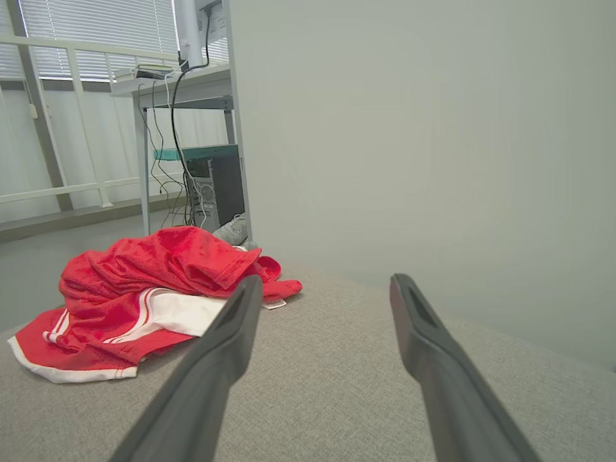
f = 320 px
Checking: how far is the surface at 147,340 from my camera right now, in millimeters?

approximately 294 millimeters

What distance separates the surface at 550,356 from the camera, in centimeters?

approximately 29.2 centimeters

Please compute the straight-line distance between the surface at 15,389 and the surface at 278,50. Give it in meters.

approximately 0.797 meters

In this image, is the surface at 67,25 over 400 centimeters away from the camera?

no

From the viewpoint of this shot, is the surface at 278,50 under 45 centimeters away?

no

